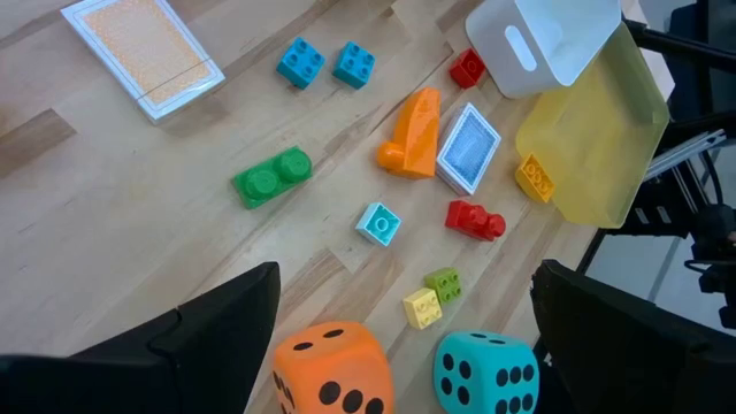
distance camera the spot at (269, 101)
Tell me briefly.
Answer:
The spot at (269, 101) lies at roughly 34.2 cm from the camera.
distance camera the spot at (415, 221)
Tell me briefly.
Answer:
The spot at (415, 221) lies at roughly 41.6 cm from the camera.
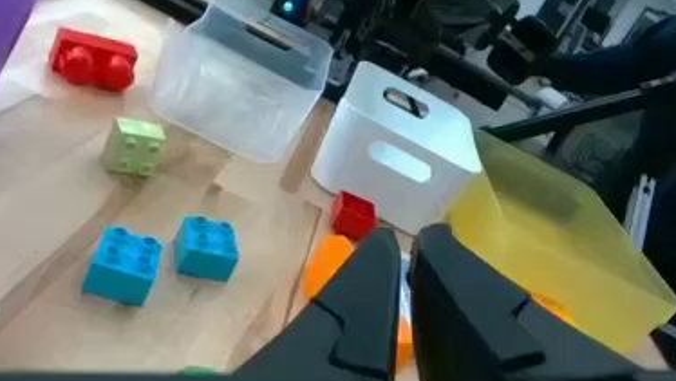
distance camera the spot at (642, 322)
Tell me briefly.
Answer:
The spot at (642, 322) lies at roughly 50.6 cm from the camera.
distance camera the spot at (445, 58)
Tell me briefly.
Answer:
The spot at (445, 58) lies at roughly 114.7 cm from the camera.
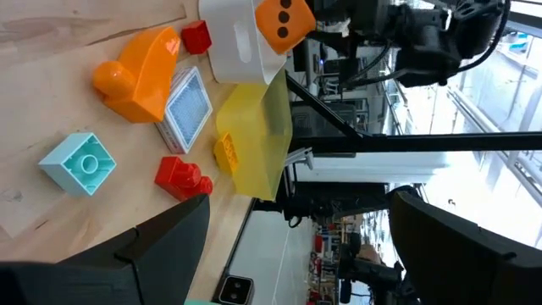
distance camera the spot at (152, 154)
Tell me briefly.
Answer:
The spot at (152, 154) lies at roughly 28.6 cm from the camera.
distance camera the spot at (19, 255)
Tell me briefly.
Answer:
The spot at (19, 255) lies at roughly 16.8 cm from the camera.
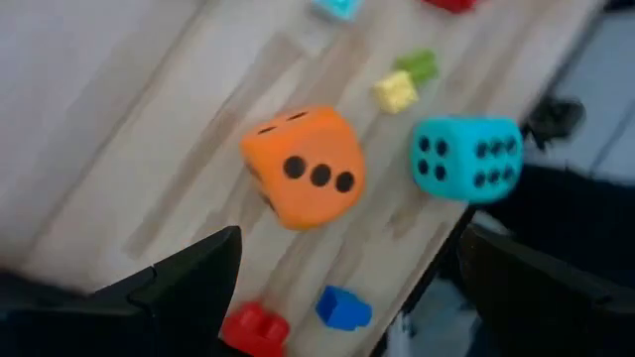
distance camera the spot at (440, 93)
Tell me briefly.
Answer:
The spot at (440, 93) lies at roughly 36.4 cm from the camera.
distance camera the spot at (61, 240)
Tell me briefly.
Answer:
The spot at (61, 240) lies at roughly 25.5 cm from the camera.
